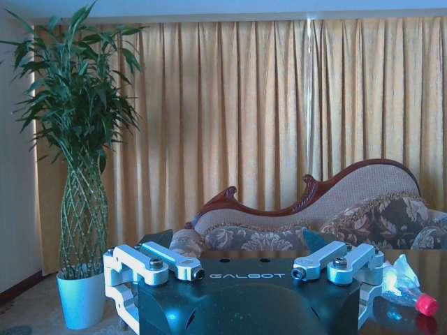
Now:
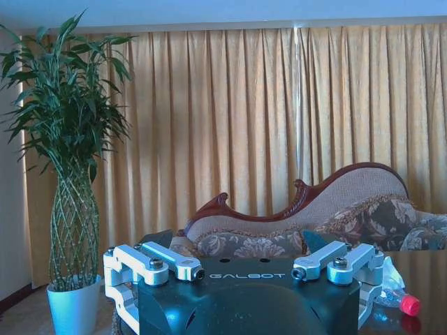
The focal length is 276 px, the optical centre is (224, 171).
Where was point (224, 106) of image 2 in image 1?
[234, 99]
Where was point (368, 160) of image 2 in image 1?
[380, 156]
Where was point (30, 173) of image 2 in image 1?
[41, 162]
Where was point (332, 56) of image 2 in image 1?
[345, 50]
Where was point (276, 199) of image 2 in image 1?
[285, 194]
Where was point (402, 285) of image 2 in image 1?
[417, 284]
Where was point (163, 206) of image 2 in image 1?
[171, 198]
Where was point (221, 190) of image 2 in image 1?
[229, 184]
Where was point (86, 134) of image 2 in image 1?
[96, 125]
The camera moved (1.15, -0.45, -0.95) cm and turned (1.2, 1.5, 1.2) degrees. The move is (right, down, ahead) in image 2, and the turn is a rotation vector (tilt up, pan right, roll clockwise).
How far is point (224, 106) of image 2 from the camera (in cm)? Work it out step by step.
Match in image 1: (234, 99)
Lens distortion: small
Without the rotation = (234, 99) rotated by (-1.2, -1.5, -1.2) degrees = (225, 105)
Disparity in x = 225 − 224 = 1 px, too small to triangulate
Depth ≈ 251.7 cm
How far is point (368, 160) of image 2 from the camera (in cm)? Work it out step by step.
Match in image 1: (380, 156)
Lens distortion: small
Without the rotation = (380, 156) rotated by (-1.2, -1.5, -1.2) degrees = (370, 159)
Disparity in x = 370 − 368 = 2 px, too small to triangulate
Depth ≈ 256.6 cm
